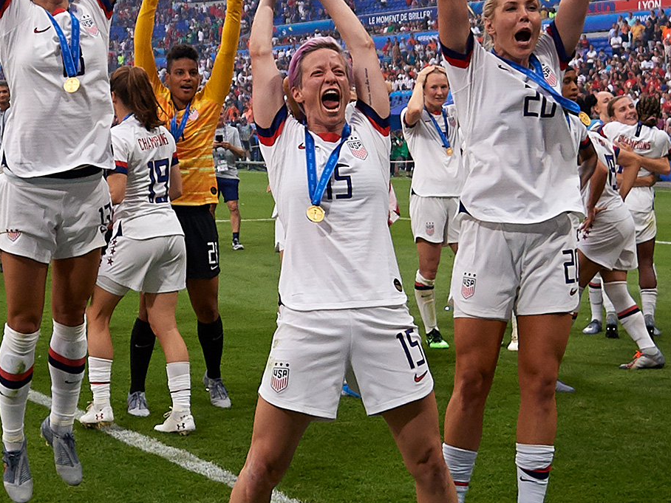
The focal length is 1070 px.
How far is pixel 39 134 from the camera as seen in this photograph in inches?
195

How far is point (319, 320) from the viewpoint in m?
3.73

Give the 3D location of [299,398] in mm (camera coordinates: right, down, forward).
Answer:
(-124, 511, 3751)

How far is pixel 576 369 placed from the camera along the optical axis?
866 cm

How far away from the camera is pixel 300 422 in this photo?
382cm

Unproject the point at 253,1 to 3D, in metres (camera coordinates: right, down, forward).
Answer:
(-4.63, -14.06, 60.00)

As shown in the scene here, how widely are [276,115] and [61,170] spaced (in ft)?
4.75

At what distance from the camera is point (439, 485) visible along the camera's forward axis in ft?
12.7

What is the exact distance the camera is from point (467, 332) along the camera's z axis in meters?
4.54

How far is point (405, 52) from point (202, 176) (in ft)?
133

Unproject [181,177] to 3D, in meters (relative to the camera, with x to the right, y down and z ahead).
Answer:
(-1.03, -0.50, 7.19)

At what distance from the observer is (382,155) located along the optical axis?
398cm

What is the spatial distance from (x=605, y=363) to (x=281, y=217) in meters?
5.63

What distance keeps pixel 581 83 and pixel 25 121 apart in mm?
32090

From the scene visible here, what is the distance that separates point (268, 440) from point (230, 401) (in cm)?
376

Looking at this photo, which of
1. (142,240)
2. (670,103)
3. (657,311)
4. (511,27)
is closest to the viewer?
(511,27)

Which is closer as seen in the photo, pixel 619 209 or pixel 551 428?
pixel 551 428

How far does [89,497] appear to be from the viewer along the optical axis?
5.57m

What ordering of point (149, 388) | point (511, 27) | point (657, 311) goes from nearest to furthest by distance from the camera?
point (511, 27)
point (149, 388)
point (657, 311)

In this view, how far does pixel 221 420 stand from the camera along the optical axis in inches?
279

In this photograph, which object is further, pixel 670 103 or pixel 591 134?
pixel 670 103

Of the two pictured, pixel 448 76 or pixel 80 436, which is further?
pixel 80 436

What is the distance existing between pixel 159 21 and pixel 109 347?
60788 millimetres
